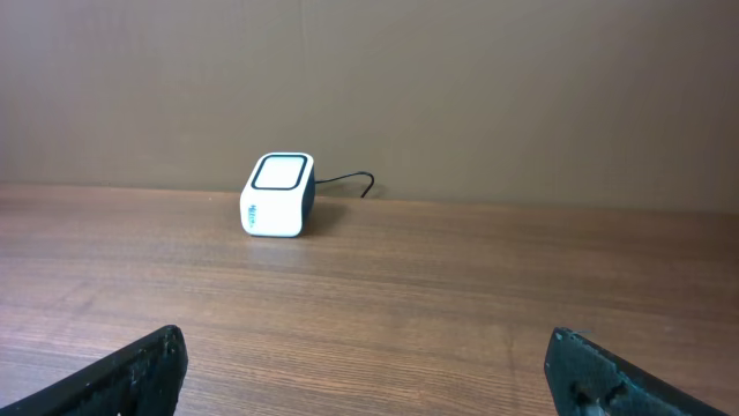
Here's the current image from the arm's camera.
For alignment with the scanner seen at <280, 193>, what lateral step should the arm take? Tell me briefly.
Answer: 12.1 centimetres left or so.
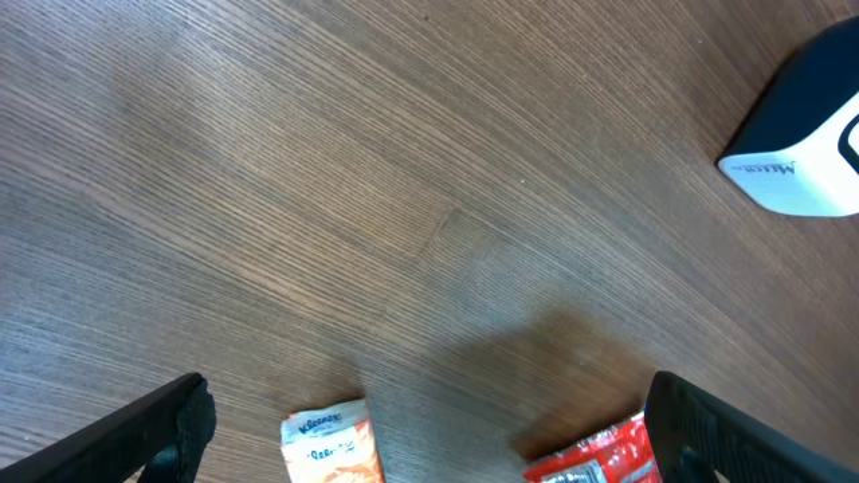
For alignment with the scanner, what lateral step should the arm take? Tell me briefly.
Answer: 22.5 centimetres right or so.
